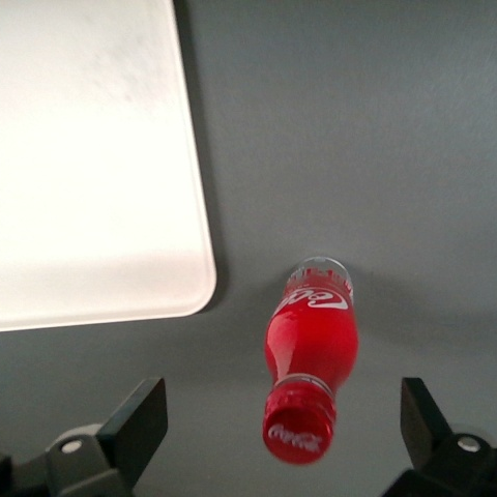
From this photo, how wide is the red cap seen at x=300, y=409? Answer in m. Digits only. 0.024
how far is the red cap seen at x=300, y=409 from the bottle seen at x=312, y=342 in real life
Answer in m. Digits only. 0.045
The red cap seen at x=300, y=409 — depth? Answer in m. Digits only. 0.140
From the camera, how far is the bottle seen at x=312, y=342? Answer in m. Digits only. 0.183
